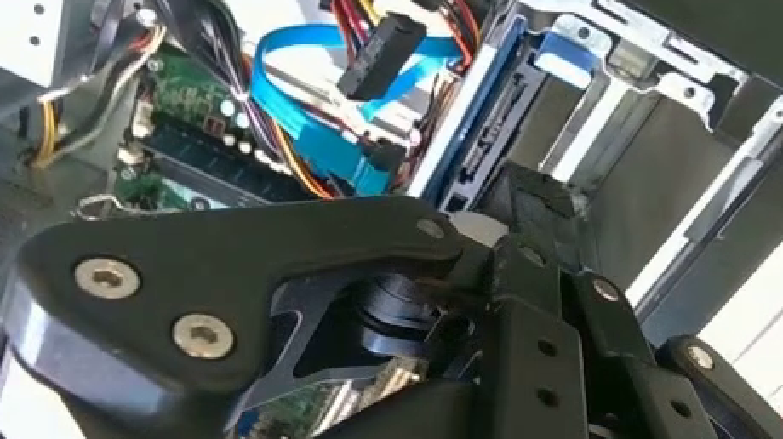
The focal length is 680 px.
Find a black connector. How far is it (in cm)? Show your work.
Location: (368, 79)
Opposite edges: (353, 99), (409, 18)
Span in pixels = √((409 - 353)² + (99 - 18)²) = 98 px
Real span ≈ 2.5 cm
Distance from the camera = focal length · real span / span in pixels = 680 · 2.5 / 98 = 17.3 cm
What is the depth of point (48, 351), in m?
0.069
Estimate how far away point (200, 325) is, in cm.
7.5
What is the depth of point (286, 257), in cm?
9.3
